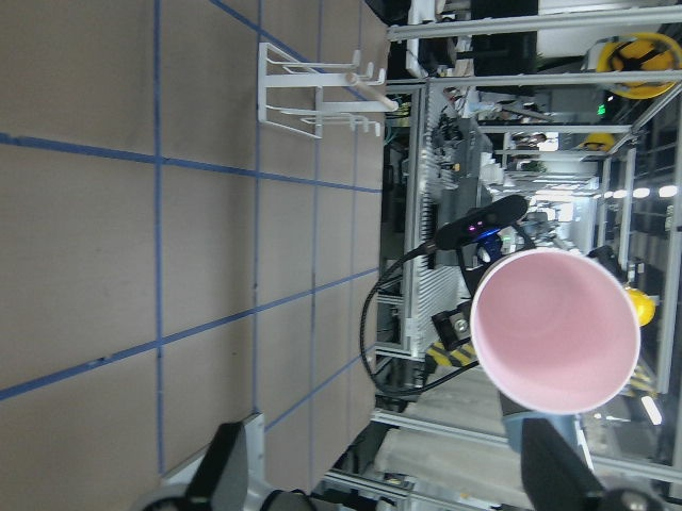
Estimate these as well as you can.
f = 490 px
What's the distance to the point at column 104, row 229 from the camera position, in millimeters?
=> About 563 mm.
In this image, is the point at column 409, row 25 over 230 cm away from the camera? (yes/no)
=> No.
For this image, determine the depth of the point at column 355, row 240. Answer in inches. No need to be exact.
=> About 52 in.
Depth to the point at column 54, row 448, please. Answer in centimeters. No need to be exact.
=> About 53 cm.
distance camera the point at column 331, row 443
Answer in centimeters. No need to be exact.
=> About 130 cm.
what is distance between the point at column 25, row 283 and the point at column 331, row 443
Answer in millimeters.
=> About 979 mm.
